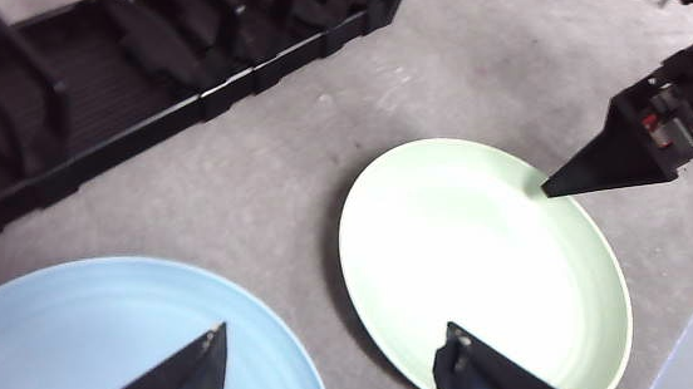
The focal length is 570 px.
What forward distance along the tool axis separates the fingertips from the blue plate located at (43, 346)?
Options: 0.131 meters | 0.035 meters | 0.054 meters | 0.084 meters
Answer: 0.131 meters
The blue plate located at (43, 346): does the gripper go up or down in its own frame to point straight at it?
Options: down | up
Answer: down
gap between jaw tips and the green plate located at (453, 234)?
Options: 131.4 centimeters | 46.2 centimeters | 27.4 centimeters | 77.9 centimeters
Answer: 27.4 centimeters
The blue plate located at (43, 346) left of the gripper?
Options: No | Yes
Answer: Yes
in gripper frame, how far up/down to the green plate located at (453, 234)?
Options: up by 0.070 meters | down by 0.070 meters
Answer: down by 0.070 meters
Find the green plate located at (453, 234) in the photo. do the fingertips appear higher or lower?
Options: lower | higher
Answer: lower
